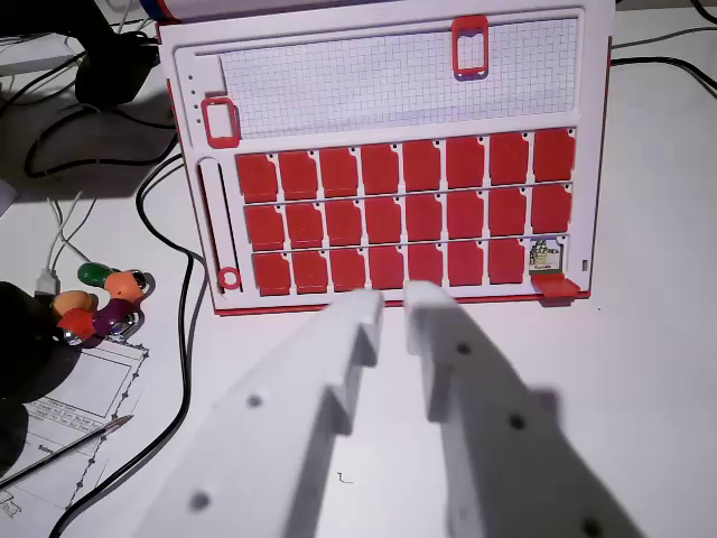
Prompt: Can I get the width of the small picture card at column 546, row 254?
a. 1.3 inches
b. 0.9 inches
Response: b. 0.9 inches

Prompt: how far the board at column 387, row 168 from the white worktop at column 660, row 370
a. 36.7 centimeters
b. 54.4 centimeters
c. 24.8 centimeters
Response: c. 24.8 centimeters

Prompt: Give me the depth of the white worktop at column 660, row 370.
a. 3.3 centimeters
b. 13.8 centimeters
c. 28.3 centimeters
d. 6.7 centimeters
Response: c. 28.3 centimeters

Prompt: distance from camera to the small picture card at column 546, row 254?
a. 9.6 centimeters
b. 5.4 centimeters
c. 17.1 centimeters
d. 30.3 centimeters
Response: d. 30.3 centimeters

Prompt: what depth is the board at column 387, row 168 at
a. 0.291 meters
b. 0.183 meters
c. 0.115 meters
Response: a. 0.291 meters

